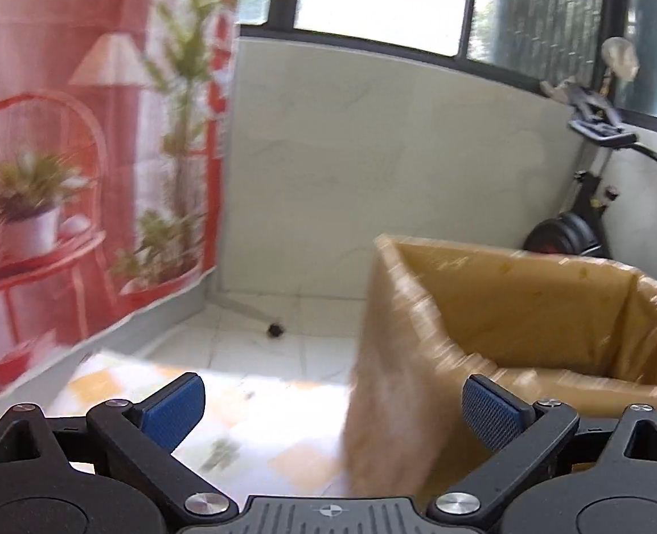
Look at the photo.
Assess if the spot at (x=503, y=32) is at a larger distance from the camera than the spot at (x=475, y=296). Return JSON.
Answer: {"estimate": true}
What's the camera depth reading for the spot at (x=395, y=352)? I need it in meters. Return JSON.
Answer: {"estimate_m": 0.23}
The spot at (x=239, y=68) closer than 2.9 meters to the lens? Return JSON.
Answer: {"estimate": true}
What's the distance between the spot at (x=475, y=296) and the spot at (x=395, y=352)? I need it in meters. Return JSON.
Answer: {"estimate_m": 0.14}
Give the depth of the spot at (x=162, y=109) relative to the camera. I need it in meters. Return JSON.
Answer: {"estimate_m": 0.97}
